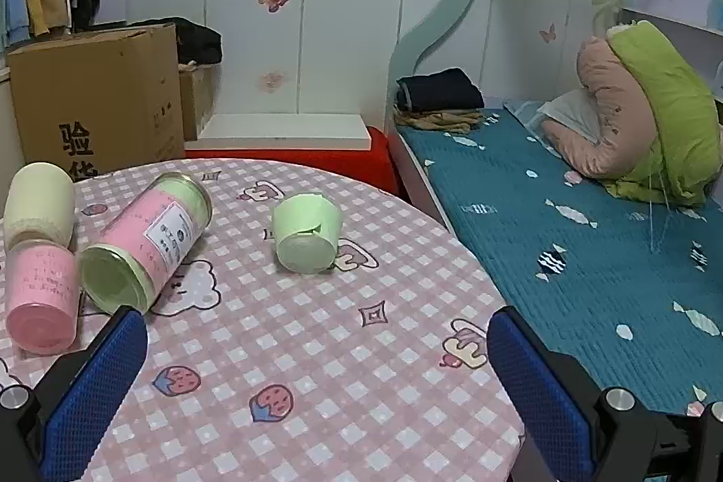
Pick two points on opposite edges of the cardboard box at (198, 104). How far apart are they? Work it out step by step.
True size ≈ 26.1 cm
Endpoints: (198, 66), (198, 137)
Size in the image = 137 - 66 = 71 px
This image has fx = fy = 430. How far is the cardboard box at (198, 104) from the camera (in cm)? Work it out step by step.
Depth = focal length * true size / size in the image = 430 * 26.1 / 71 = 158.1 cm
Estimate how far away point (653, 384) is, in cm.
49.5
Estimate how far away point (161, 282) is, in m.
0.305
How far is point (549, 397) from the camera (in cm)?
7.1
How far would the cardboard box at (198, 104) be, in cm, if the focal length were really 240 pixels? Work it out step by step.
Depth = focal length * true size / size in the image = 240 * 26.1 / 71 = 88.2 cm
